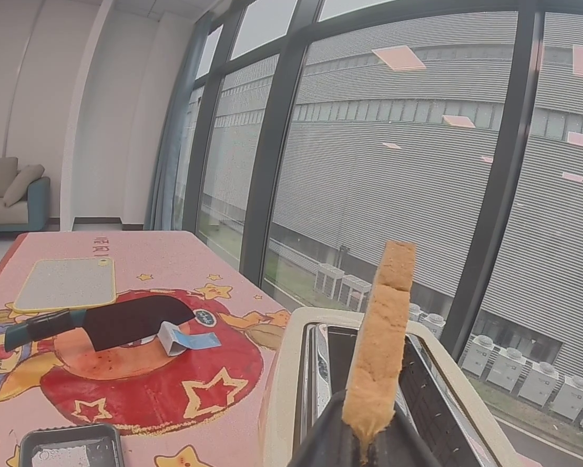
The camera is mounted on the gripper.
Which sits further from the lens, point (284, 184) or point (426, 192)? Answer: Point (284, 184).
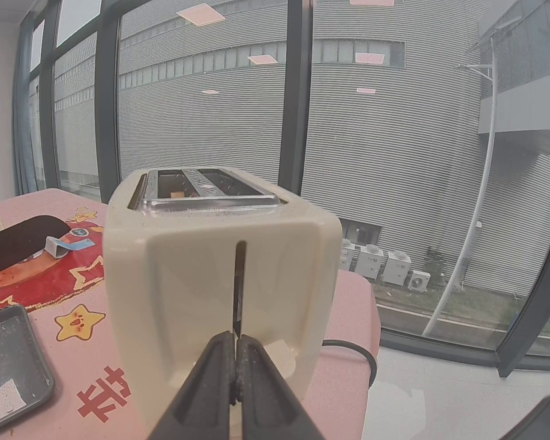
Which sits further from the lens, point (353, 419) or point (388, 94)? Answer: Point (388, 94).
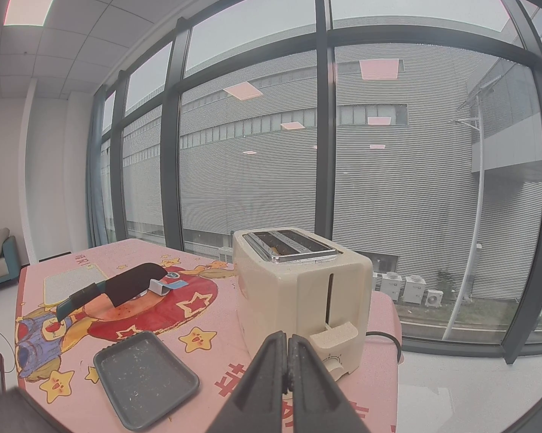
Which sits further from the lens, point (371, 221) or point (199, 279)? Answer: Point (371, 221).
